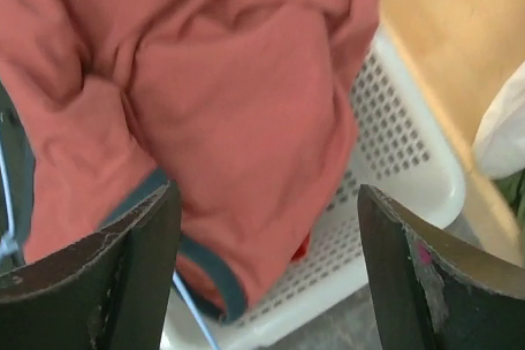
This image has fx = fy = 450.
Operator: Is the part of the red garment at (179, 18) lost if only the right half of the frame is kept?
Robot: yes
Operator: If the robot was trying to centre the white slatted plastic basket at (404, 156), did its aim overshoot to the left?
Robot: yes
